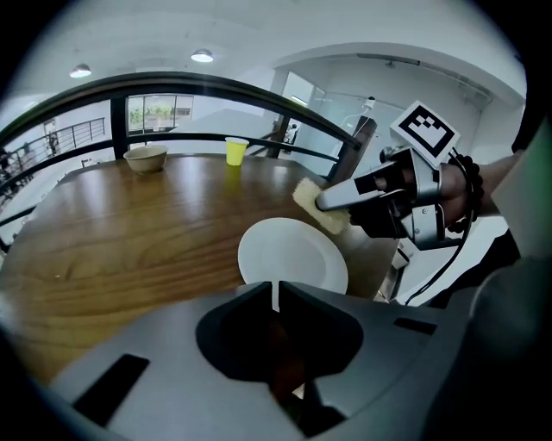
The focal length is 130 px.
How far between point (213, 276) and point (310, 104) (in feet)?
15.591

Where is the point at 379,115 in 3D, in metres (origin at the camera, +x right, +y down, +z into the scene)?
(2.457, -2.456, 2.118)

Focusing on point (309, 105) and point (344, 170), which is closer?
point (344, 170)

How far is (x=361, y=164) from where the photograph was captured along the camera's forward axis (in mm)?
2792

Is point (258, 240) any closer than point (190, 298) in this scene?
No

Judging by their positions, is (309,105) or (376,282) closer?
(376,282)

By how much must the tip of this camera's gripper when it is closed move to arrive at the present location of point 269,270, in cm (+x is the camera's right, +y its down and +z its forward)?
(-1.5, 1.1, 4.4)

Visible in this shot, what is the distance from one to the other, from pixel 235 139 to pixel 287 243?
364 millimetres

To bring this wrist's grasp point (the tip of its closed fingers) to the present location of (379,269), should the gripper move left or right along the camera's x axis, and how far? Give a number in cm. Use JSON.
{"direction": "right", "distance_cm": 20.6}

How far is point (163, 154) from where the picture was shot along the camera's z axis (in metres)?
0.244

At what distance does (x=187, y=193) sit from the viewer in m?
0.228

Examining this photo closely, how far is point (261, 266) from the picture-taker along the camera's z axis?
0.509 feet

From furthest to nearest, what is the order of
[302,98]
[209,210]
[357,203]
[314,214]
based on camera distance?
1. [302,98]
2. [209,210]
3. [314,214]
4. [357,203]

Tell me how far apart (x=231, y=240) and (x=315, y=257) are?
0.419ft

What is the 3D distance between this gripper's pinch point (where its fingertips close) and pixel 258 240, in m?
0.084

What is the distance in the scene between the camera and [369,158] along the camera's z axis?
261.2 cm

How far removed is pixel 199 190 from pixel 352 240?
0.347 metres

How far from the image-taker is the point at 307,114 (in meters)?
0.593

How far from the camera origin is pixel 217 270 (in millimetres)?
140

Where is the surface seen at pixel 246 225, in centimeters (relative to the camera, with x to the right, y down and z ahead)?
(-4.8, 1.1, 21.2)

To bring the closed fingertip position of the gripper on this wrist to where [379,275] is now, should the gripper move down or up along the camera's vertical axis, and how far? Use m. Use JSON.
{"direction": "down", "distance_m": 0.059}

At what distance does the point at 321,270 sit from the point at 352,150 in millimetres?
1470

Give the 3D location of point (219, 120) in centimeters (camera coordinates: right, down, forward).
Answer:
(-83.0, -146.9, 157.7)

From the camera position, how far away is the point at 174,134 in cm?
38.0

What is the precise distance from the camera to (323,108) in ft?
10.403

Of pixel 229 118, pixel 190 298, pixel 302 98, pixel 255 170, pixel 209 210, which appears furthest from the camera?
pixel 302 98

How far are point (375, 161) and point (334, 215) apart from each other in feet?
11.708
